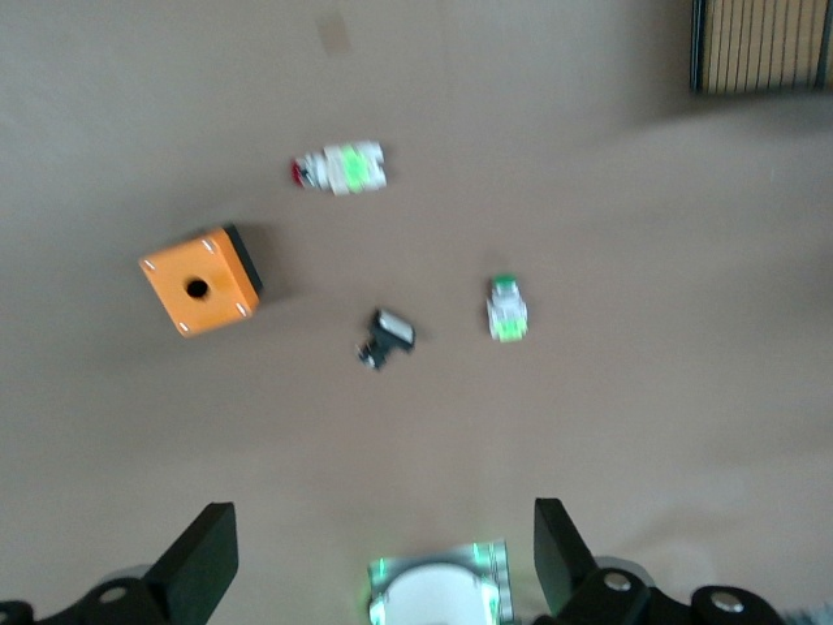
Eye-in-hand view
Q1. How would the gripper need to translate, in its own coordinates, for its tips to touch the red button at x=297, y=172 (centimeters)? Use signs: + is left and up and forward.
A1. (10.4, 17.0, 31.6)

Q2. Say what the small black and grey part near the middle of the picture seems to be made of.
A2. Plastic, perhaps with some metal

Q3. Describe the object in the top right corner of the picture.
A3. It is a tan, slatted or ribbed object with dark edges, only partly in view.

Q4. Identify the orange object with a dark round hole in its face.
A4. It is a box-like housing with a black base, which looks like an enclosure for a push button.

